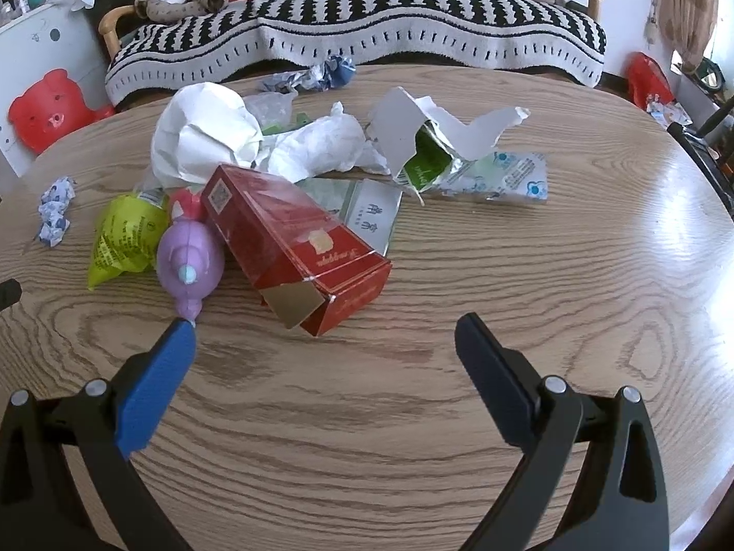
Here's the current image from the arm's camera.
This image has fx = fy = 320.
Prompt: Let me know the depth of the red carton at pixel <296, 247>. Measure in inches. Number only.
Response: 5.4

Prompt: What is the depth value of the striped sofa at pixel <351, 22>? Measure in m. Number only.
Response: 0.673

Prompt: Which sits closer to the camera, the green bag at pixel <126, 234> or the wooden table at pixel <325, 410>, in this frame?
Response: wooden table

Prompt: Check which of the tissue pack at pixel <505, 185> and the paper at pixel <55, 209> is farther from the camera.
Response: paper

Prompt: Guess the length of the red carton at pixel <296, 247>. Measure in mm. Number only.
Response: 97

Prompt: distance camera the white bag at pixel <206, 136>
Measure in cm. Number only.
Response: 17.3

